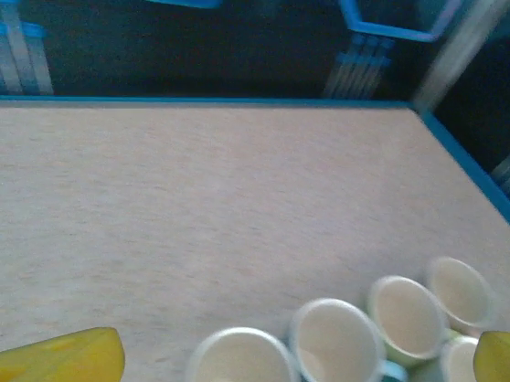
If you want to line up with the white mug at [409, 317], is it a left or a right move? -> right
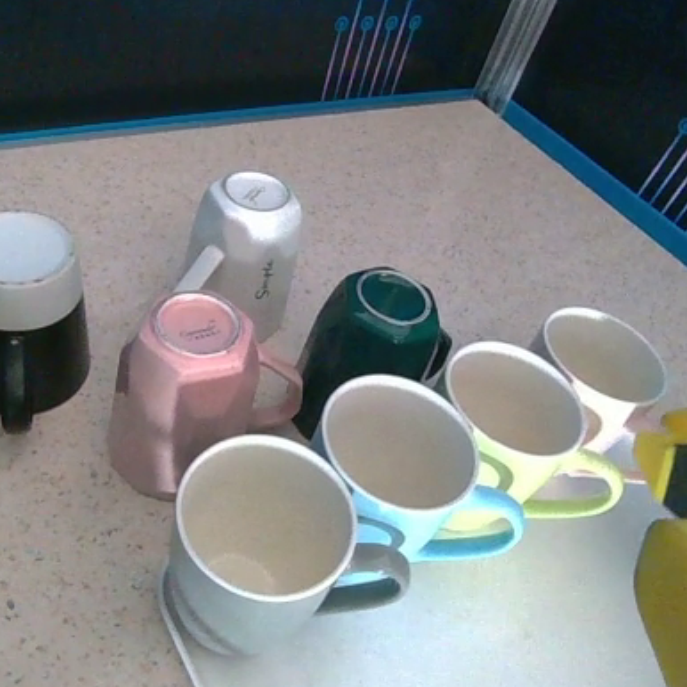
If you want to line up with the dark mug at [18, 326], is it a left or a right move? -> left
